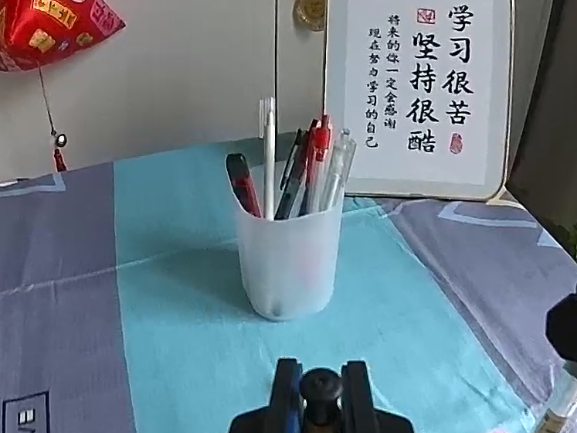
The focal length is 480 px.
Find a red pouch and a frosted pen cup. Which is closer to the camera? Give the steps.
Red pouch: at (48, 13), depth ≈ 42.2 cm
Frosted pen cup: at (288, 261), depth ≈ 30.8 cm
Comparison: 30.8 < 42.2
Answer: frosted pen cup
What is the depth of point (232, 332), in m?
0.333
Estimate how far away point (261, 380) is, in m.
0.304
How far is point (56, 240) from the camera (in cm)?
39.5
